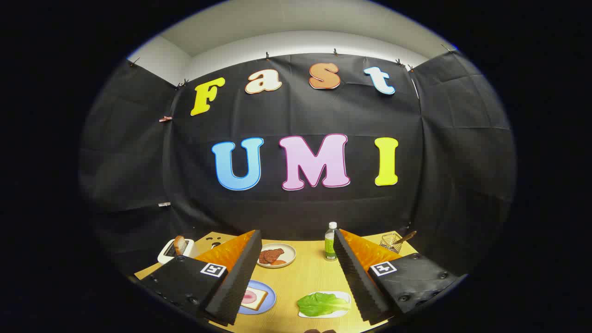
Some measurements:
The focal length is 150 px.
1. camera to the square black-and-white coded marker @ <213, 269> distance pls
0.060 m
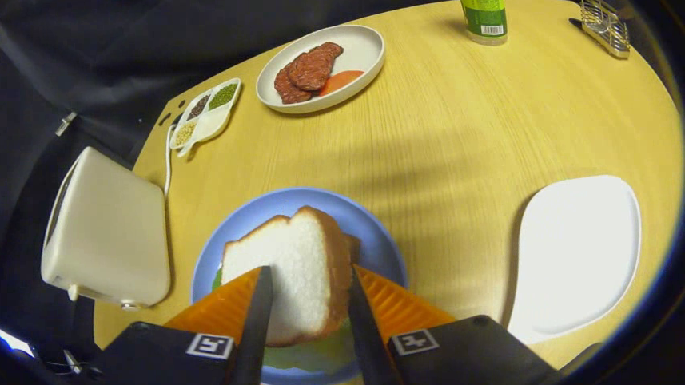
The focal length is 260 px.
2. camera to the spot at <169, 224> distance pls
0.305 m
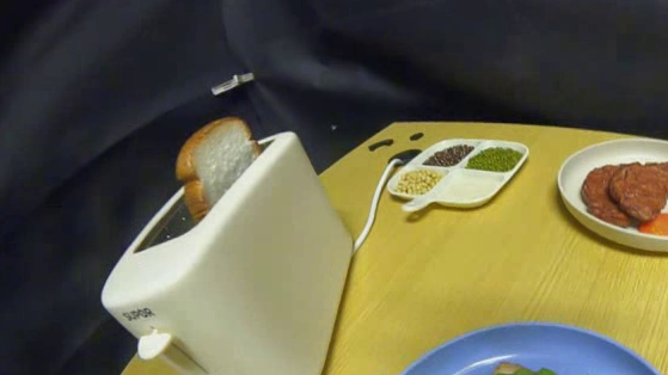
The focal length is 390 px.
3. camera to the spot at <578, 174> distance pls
0.364 m
